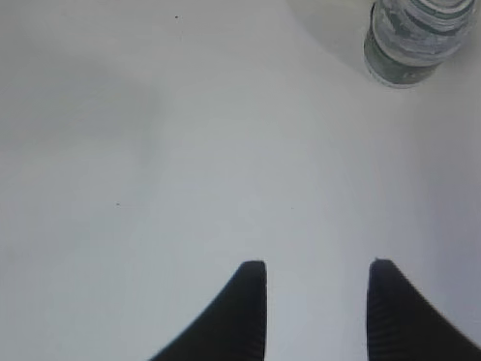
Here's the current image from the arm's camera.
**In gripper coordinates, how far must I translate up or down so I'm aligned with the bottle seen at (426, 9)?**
6.5 cm up

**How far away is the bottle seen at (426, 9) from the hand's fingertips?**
roughly 18.6 cm

